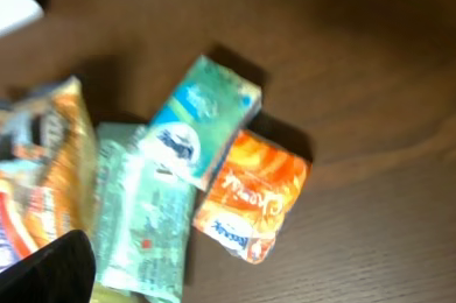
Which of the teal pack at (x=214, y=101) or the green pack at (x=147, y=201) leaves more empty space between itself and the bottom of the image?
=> the teal pack
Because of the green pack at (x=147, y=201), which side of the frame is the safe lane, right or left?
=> right
